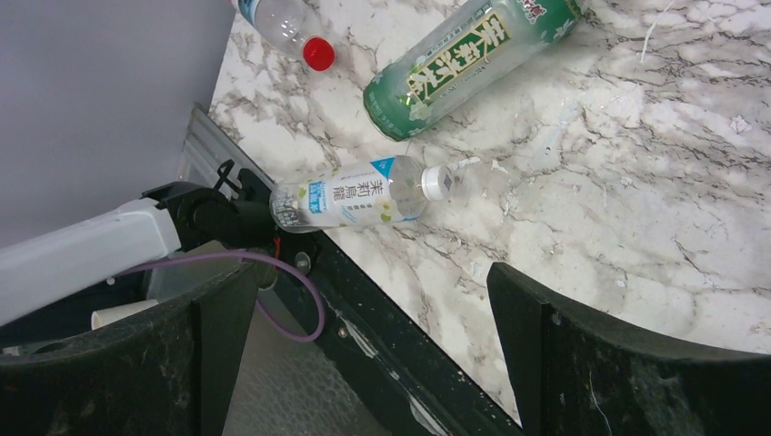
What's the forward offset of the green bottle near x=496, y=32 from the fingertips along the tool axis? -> 19.6cm
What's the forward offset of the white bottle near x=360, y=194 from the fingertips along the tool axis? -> 16.5cm
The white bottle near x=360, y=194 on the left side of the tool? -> Yes
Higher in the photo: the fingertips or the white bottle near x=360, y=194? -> The white bottle near x=360, y=194
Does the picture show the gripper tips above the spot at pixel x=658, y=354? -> Yes
